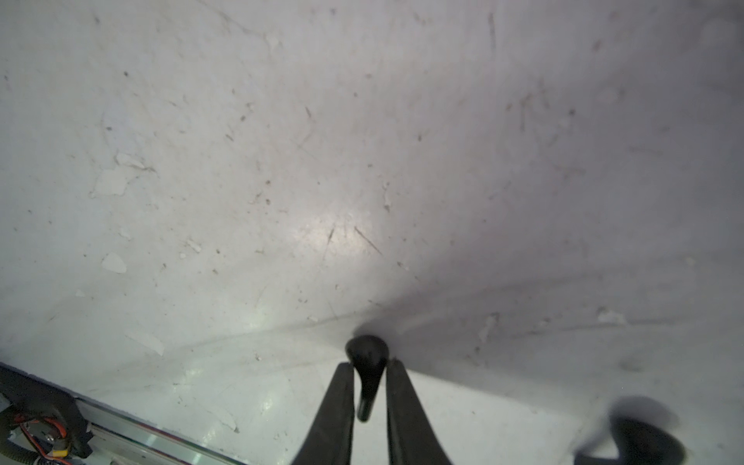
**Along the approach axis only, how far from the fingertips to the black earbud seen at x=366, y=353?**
Approximately 0.6 centimeters

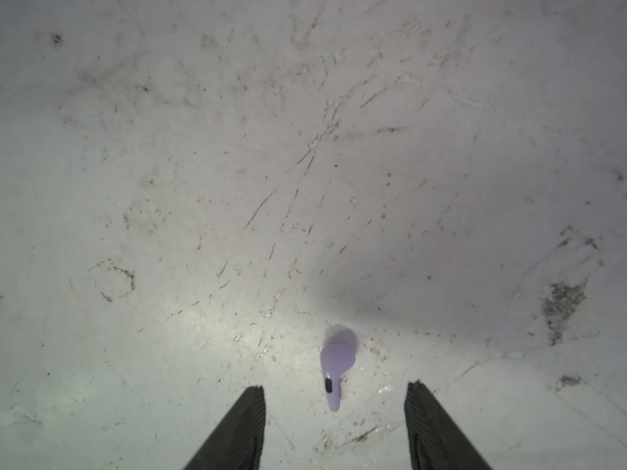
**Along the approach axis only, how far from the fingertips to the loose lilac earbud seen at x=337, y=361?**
Approximately 2.9 centimeters

